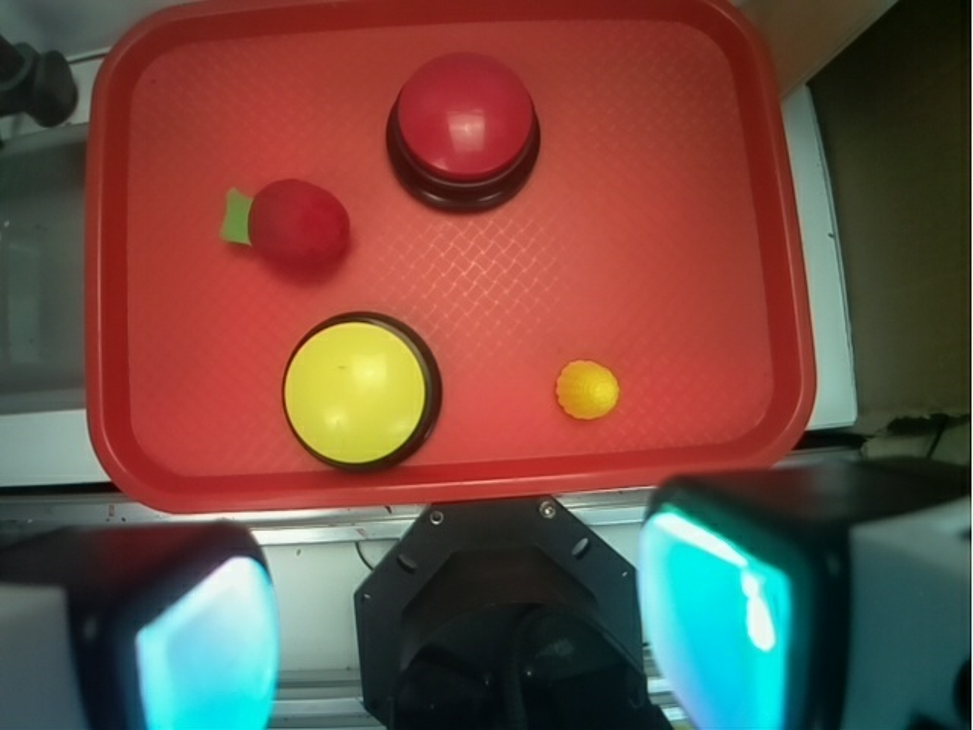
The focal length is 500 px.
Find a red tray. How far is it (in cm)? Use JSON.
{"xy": [458, 464], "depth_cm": 27.4}
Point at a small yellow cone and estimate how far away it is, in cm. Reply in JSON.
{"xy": [586, 390], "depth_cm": 24.5}
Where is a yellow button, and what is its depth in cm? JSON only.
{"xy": [358, 393], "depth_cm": 24.2}
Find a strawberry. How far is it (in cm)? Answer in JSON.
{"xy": [298, 224], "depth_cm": 23.1}
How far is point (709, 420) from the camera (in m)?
0.28
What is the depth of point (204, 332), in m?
0.28
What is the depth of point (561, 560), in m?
0.25
